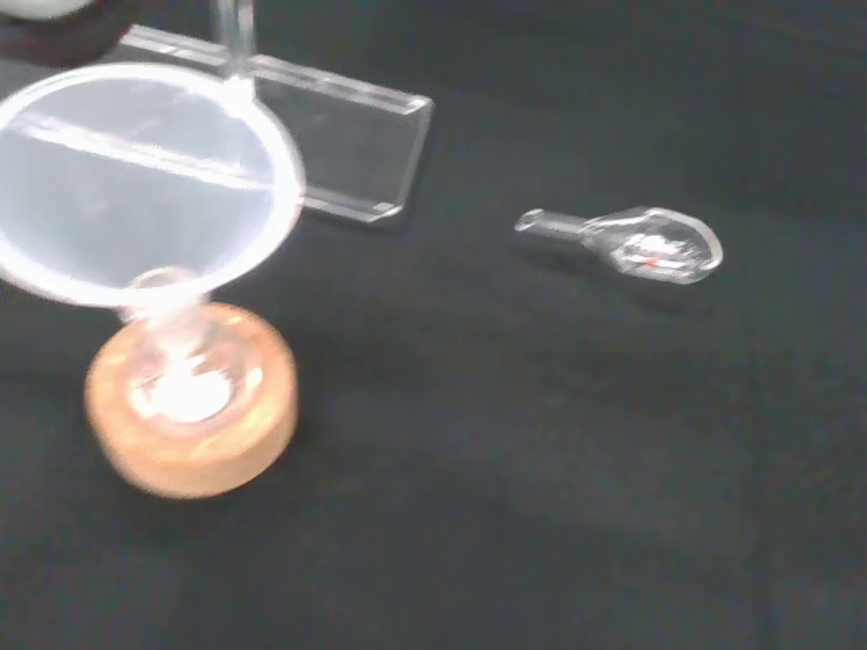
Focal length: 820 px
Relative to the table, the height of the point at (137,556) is 0 millimeters.
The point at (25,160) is 144 millimeters above the table.
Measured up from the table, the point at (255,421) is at 29 millimeters.
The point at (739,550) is 0 millimeters above the table.
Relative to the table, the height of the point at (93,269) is 125 millimeters.
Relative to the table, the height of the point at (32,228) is 140 millimeters.
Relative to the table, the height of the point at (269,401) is 30 millimeters.
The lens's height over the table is 332 millimeters.
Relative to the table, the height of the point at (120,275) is 115 millimeters.
